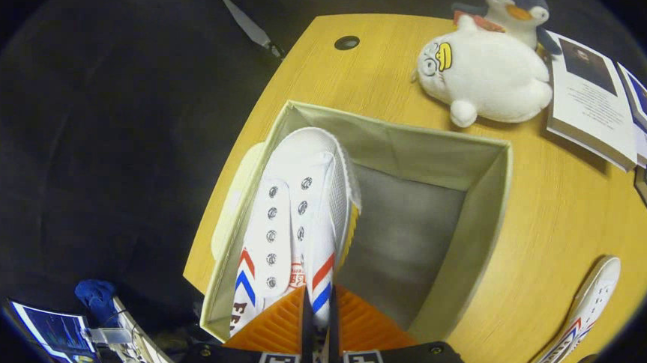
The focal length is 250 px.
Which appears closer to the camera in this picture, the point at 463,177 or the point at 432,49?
the point at 463,177

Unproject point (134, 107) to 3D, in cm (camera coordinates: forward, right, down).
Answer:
(55.6, -57.4, -26.9)

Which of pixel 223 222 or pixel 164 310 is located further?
pixel 164 310

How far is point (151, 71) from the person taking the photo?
0.544 meters

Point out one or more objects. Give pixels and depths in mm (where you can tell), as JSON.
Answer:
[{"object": "wooden table", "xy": [568, 212]}, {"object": "white shoe", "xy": [302, 212], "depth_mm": 143}, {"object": "open storage box", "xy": [493, 212], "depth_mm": 139}]

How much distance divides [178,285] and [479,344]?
1.125 m

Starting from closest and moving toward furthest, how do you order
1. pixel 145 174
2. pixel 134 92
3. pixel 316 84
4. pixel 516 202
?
pixel 516 202 < pixel 316 84 < pixel 134 92 < pixel 145 174

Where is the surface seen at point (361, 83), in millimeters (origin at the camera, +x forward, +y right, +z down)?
(416, 70, -207)

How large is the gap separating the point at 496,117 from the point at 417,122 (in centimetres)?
12.5

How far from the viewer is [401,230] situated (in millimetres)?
296

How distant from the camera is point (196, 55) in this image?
0.633 metres

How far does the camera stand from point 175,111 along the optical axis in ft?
2.196

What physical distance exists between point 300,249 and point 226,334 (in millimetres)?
156

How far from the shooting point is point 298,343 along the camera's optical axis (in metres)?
0.077

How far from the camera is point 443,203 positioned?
0.938 feet

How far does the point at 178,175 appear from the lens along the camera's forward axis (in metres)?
0.760

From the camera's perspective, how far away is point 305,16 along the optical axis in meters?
0.611

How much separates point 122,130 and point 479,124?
2.900 feet
